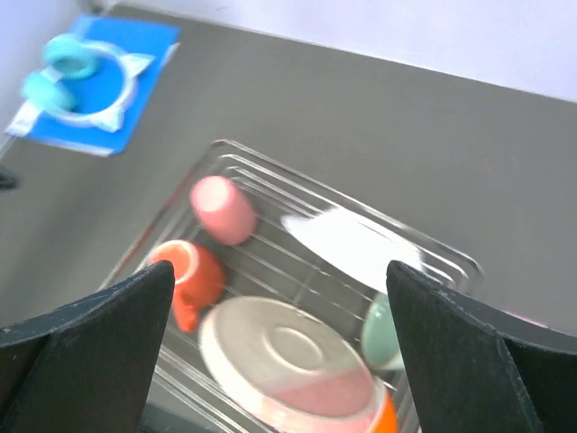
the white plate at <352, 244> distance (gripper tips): 22.5 cm.
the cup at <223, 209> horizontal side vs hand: Left.
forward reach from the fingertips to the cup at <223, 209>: 21.9 cm.
